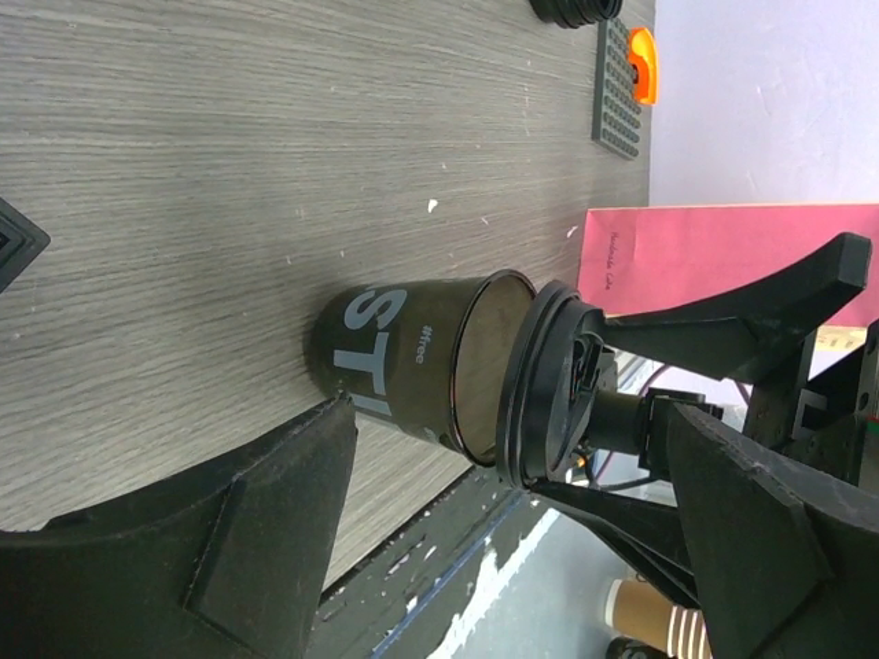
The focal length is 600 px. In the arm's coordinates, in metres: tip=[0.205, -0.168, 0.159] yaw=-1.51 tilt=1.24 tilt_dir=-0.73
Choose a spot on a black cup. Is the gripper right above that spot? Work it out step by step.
Black cup: at (408, 349)
Where the gripper would land: (147, 357)
Error right in the image ≈ 0.064 m
Error up in the image ≈ -0.002 m
Image right, in the arm's axes = (cos(yaw), sin(yaw)) = (cos(-1.51), sin(-1.51)) = (0.061, -0.998)
Image up, in the arm's axes = (-sin(yaw), cos(yaw)) = (0.998, 0.061)
Move = error right × image right + error up × image up = 0.064 × (0.061, -0.998) + (-0.002) × (0.998, 0.061) = (0.002, -0.064) m
Goal = tip + move = (0.205, -0.168) + (0.002, -0.064) = (0.207, -0.232) m
Length of the move = √(0.002² + (-0.064)²) = 0.064 m
Lined up (within 0.02 m)? 0.064 ≥ 0.02, so no
